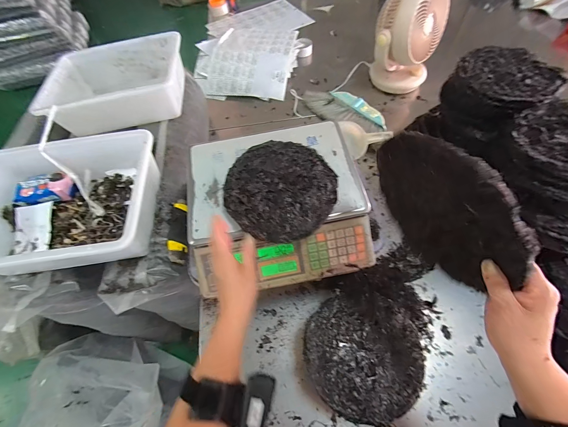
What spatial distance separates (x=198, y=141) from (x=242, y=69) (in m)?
0.454

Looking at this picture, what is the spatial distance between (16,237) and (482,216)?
838 mm

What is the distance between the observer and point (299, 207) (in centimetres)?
44.4

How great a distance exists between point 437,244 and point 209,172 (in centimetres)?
41.2

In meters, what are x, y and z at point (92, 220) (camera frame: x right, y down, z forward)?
(-0.398, 0.015, 0.545)

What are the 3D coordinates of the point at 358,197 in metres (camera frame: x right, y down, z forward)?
(0.135, -0.029, 0.477)

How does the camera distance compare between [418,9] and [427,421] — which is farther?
[418,9]

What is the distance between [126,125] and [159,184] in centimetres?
27.9

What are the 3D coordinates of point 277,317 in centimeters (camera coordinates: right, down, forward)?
(-1.5, 25.1, 63.5)

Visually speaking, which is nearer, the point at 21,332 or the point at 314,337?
the point at 314,337

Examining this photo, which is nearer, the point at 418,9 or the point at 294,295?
the point at 294,295

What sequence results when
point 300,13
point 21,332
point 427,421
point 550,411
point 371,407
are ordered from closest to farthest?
1. point 550,411
2. point 371,407
3. point 427,421
4. point 21,332
5. point 300,13

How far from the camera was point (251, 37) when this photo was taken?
1.208 metres

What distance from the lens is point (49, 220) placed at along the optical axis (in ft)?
1.907

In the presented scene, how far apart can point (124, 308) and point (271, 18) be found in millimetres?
1512

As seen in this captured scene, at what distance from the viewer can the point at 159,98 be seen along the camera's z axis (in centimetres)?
69.8

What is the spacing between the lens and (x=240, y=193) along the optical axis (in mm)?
466

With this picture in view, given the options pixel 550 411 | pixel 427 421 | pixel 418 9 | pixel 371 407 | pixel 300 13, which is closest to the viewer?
pixel 550 411

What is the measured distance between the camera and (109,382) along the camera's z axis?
70.6 cm

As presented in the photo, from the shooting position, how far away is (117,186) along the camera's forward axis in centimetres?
62.5

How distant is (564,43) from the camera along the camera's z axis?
1.211m

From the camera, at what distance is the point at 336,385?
447 mm

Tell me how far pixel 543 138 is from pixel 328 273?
0.455 metres
